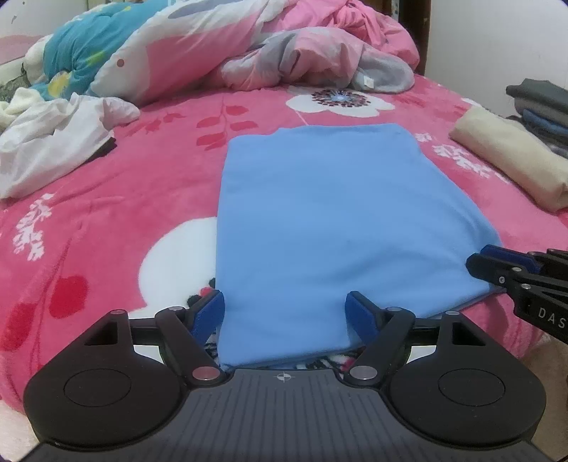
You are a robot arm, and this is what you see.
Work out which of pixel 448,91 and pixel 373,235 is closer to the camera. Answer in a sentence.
That would be pixel 373,235.

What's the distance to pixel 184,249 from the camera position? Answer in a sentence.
It's 19.8 centimeters away.

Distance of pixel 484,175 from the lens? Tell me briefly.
About 27.7 centimeters from the camera.

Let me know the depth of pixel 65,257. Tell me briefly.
Estimated at 19.0 centimeters.

